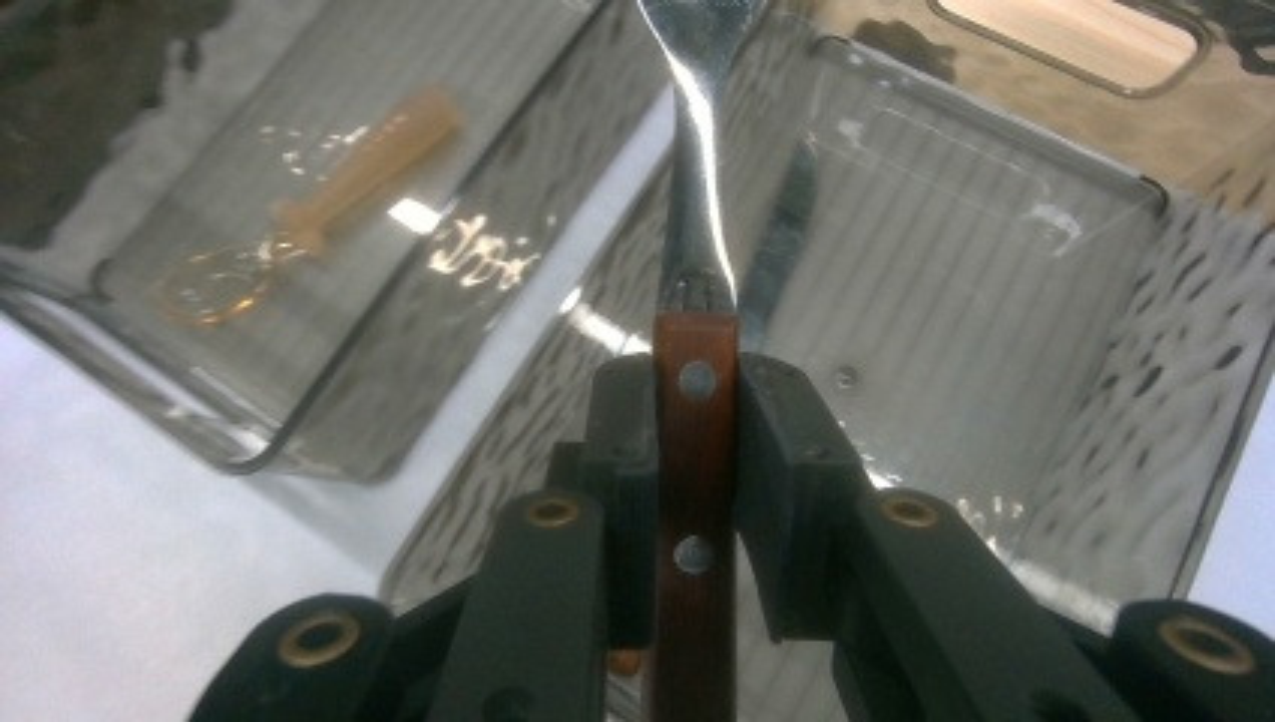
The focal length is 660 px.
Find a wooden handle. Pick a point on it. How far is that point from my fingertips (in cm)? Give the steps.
Where the fingertips would meet: at (688, 399), depth ~ 11.2 cm
Wooden handle: at (422, 121), depth ~ 24.9 cm
Ahead = object depth - fingertip depth = 24.9 - 11.2 = 13.7 cm
Right of the fingertips ~ -9.1 cm
Down from the fingertips ~ -9.8 cm
Total distance = sqrt(ahead**2 + right**2 + down**2) = sqrt(13.7**2 + (-9.1)**2 + (-9.8)**2) = 19.1 cm
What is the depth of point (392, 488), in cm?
23.2
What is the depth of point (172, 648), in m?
0.221
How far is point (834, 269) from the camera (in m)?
0.244
